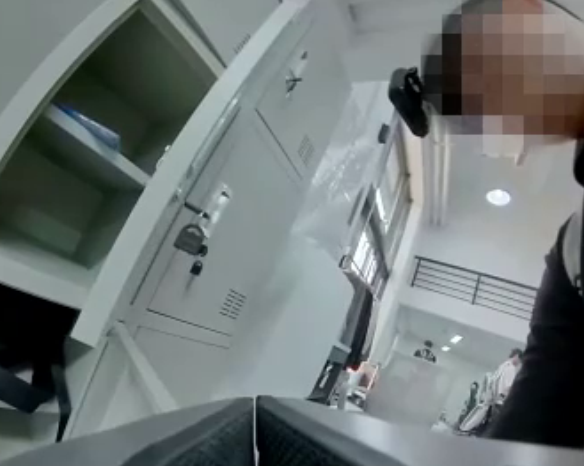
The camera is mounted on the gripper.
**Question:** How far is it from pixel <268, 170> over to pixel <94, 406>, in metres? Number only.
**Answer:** 0.603

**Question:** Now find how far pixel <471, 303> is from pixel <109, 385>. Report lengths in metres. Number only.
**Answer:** 6.554

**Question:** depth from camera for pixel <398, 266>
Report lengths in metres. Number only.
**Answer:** 5.444

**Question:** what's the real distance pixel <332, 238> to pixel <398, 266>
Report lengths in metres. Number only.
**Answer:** 4.807

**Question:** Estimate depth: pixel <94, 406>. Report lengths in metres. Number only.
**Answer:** 0.322

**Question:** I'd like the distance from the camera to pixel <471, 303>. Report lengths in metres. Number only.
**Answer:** 5.215

